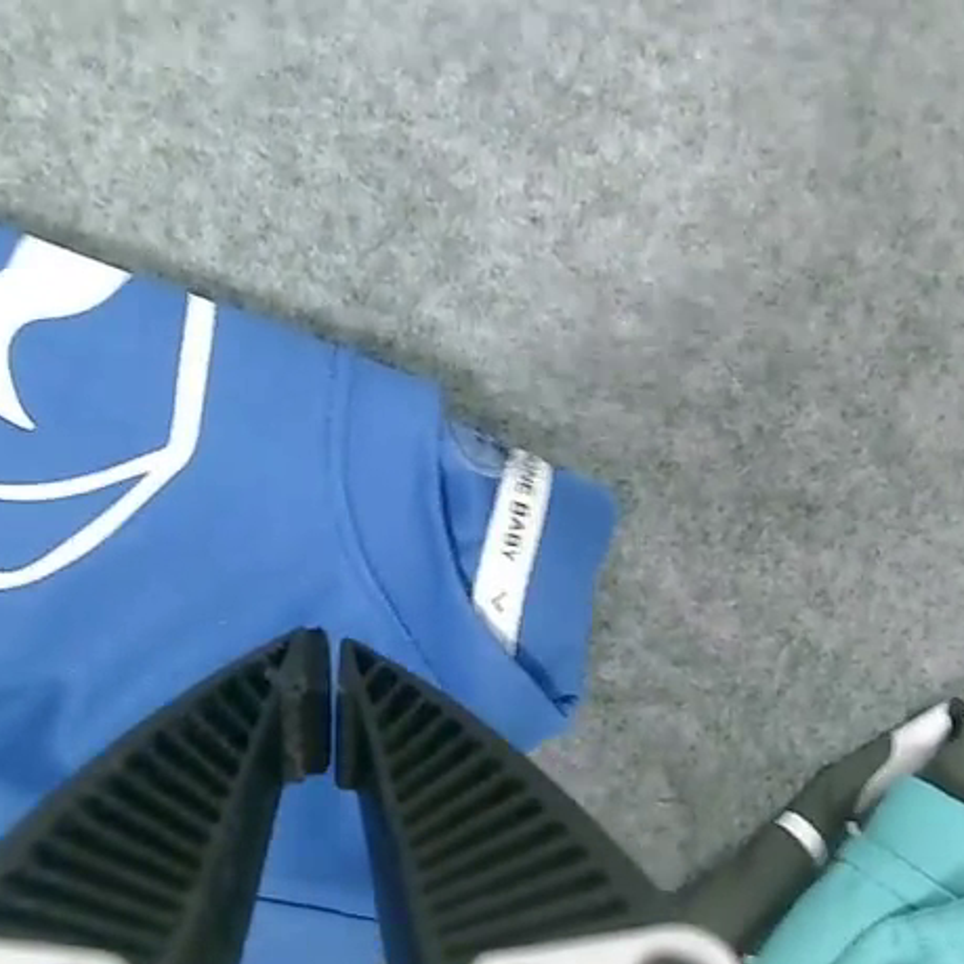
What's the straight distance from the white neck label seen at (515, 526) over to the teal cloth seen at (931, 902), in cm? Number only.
12.9

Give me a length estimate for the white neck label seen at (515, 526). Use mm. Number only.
39

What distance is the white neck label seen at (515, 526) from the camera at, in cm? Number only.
20.8

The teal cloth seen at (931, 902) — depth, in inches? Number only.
8.5

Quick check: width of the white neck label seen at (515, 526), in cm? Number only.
1.1

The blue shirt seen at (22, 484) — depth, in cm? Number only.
21.0

